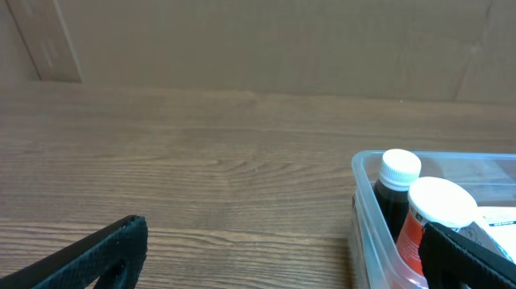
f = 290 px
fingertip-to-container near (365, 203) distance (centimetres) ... 13.0
